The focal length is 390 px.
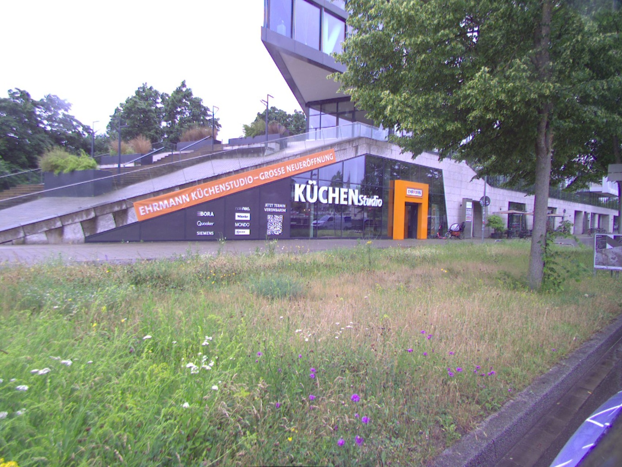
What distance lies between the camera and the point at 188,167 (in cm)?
2168

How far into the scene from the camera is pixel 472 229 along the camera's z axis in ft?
125

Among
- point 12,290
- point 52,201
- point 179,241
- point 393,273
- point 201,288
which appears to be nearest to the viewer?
point 12,290

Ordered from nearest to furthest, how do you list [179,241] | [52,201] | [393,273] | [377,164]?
[393,273], [52,201], [179,241], [377,164]

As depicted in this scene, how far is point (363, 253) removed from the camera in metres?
12.3

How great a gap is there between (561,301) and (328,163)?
17.2 metres

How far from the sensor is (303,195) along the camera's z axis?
21.4 m

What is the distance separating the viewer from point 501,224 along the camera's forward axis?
121 feet

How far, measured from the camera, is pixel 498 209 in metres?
40.2

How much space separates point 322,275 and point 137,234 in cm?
1070

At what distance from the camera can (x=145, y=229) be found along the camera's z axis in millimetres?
16077

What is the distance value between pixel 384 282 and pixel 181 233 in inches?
461

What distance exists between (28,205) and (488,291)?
15230 millimetres

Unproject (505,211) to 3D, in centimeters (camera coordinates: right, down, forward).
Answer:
(2022, -217, 4145)

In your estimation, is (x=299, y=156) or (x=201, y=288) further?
(x=299, y=156)

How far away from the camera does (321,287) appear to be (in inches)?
276

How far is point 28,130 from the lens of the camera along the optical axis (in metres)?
37.4

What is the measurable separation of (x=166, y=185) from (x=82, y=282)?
12.0 meters

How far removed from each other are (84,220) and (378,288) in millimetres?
12476

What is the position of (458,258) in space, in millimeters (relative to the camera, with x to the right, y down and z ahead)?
(4546, 731, 12287)

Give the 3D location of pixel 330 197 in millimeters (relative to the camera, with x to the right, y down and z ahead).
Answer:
(1125, -2064, 22783)

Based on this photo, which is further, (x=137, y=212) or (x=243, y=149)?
(x=243, y=149)

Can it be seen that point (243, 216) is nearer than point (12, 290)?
No
